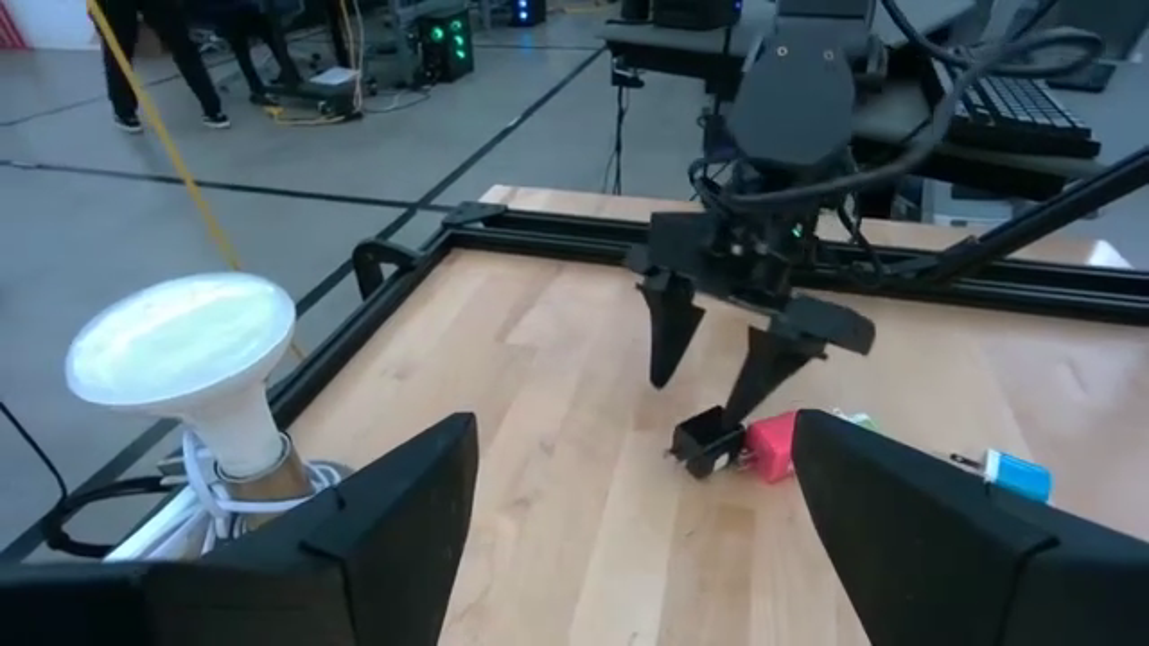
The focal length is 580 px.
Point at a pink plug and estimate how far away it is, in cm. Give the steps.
Pixel: (772, 431)
Opposite edges: (771, 417), (771, 481)
Size in the image = 481 - 417 = 64 px
Physical size ≈ 4.3 cm
Depth = focal length · physical size / size in the image = 580 · 4.3 / 64 = 39.0 cm
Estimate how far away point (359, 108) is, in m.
4.146
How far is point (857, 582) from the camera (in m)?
0.086
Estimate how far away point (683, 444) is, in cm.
39.2
